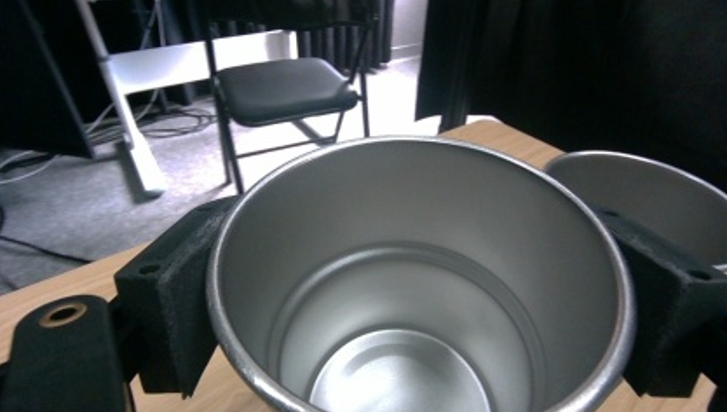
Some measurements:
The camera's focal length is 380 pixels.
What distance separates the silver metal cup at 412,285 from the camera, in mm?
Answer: 110
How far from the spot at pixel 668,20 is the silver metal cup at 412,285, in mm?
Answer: 1310
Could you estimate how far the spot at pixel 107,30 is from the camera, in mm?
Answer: 1543
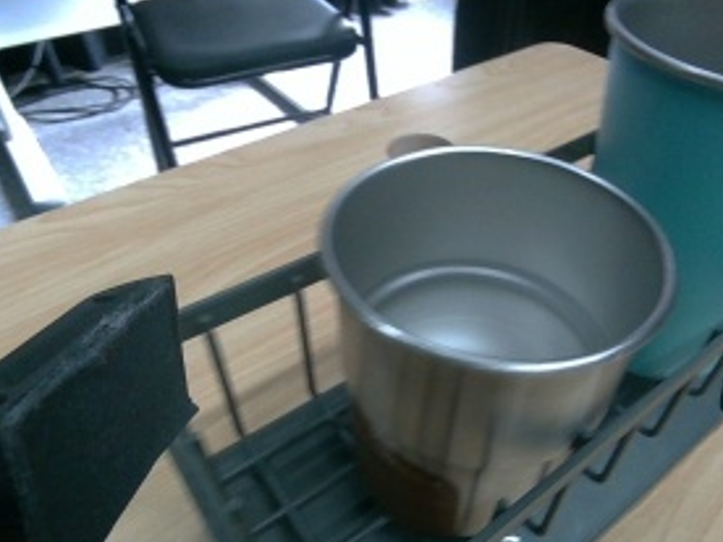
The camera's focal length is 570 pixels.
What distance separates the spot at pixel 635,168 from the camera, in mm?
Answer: 156
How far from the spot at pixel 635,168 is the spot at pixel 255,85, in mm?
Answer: 1750
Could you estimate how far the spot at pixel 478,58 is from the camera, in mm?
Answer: 1499
